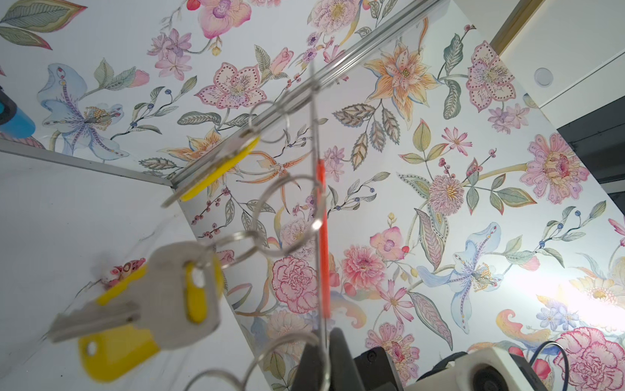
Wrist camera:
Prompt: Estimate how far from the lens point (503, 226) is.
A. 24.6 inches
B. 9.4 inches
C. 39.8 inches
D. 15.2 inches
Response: A.

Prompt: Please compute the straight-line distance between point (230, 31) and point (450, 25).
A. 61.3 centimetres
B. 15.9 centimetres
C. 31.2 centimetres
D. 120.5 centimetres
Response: A.

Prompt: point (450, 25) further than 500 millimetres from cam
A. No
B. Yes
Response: B.

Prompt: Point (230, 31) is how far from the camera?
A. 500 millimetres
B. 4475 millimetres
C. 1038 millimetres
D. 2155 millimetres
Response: A.

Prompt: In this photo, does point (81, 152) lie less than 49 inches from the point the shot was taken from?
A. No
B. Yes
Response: B.

